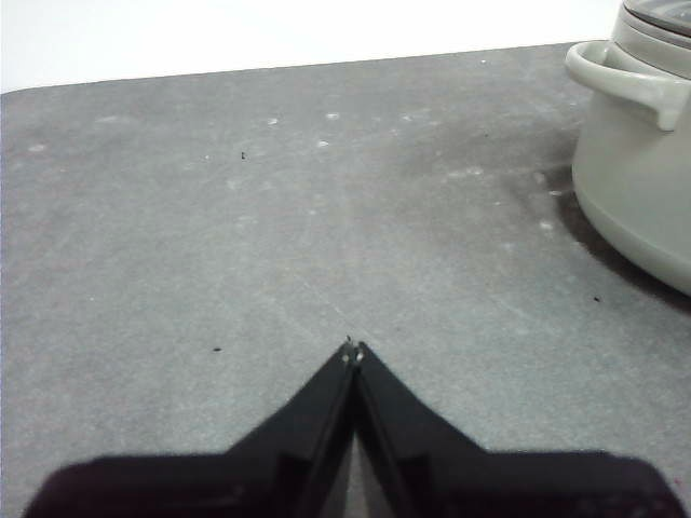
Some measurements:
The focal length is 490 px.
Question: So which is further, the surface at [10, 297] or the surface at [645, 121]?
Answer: The surface at [10, 297].

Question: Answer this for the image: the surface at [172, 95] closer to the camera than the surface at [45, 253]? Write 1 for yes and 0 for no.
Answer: 0

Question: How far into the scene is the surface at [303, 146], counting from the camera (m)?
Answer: ~0.474 m.

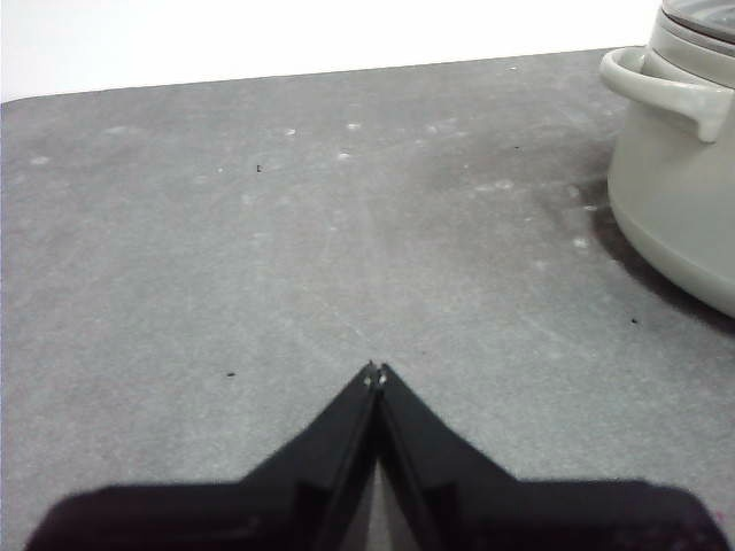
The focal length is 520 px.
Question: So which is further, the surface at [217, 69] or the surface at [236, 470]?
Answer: The surface at [217, 69].

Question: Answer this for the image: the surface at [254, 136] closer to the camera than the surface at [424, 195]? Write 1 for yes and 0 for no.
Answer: 0

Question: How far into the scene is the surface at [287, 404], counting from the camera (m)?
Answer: ~0.254 m.

